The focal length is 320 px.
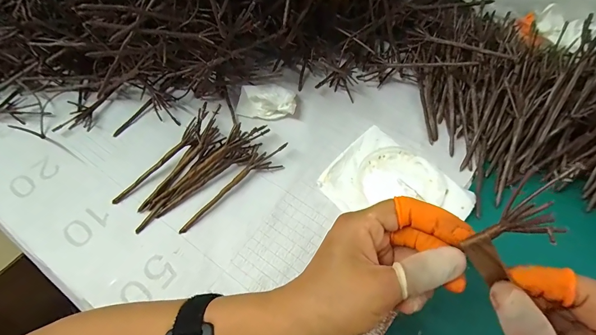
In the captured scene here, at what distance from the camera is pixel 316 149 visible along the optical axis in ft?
1.197

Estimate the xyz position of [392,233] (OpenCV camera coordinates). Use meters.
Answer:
(0.064, 0.045, 0.219)

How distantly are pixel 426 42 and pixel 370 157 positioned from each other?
0.155 m

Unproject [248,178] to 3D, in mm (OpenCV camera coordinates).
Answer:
(-54, 12, 351)

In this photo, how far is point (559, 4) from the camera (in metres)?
0.397

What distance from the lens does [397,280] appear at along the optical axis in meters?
0.184

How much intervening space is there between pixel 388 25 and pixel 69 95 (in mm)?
401

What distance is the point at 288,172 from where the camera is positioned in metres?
0.354

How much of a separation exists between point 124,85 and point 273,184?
0.254 meters

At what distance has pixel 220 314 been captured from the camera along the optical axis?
213 millimetres

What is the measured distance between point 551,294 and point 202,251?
270 millimetres

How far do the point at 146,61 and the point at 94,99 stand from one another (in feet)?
0.378

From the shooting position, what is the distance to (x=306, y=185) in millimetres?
348

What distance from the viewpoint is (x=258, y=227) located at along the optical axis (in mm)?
325

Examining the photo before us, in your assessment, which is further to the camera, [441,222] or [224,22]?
[224,22]

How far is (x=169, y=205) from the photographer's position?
0.339 m

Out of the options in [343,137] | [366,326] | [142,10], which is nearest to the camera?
[366,326]

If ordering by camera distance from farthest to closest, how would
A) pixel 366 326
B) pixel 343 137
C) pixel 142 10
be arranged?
pixel 343 137 > pixel 142 10 > pixel 366 326

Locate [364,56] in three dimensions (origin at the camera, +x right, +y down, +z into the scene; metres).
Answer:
(0.087, -0.145, 0.421)

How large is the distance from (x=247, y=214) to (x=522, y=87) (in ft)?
1.066

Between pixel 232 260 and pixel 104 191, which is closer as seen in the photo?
pixel 232 260

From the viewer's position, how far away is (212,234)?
0.323 m

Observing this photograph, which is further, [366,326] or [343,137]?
[343,137]
